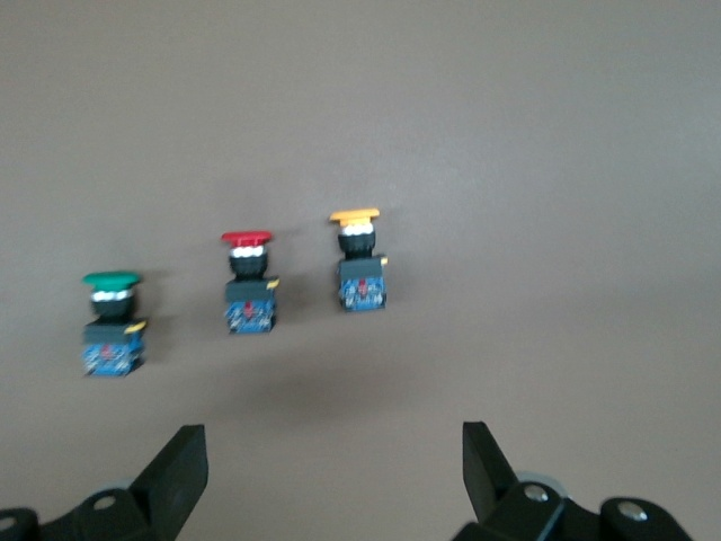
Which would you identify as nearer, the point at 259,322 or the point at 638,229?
the point at 259,322

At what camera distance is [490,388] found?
376mm

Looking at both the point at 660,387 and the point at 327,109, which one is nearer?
the point at 327,109

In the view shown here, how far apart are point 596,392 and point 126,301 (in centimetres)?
40.1

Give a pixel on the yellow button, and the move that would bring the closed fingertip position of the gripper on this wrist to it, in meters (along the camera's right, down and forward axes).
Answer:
[362,265], offset (0.010, -0.065, 0.175)

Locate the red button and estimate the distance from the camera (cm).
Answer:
(248, 282), 33.8 cm

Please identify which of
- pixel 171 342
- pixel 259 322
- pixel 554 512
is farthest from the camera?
pixel 171 342

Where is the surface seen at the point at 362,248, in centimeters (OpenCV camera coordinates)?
(-0.1, -1.9, 34.2)

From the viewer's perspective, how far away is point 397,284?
1.204 feet

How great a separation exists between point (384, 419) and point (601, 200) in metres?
0.263

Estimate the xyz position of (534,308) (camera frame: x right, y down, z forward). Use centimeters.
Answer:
(14.7, 3.1, 37.3)

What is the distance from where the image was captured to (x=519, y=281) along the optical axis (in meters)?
0.371

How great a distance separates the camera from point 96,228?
353mm

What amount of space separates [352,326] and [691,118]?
1.109 ft

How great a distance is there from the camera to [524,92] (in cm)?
36.1

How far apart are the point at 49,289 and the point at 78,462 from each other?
14.8cm

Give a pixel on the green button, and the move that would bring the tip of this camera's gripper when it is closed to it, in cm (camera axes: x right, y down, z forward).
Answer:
(114, 320), offset (-18.6, -2.1, 17.9)

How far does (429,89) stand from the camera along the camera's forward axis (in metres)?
0.358

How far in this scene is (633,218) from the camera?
371 mm

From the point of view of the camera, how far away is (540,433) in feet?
1.246
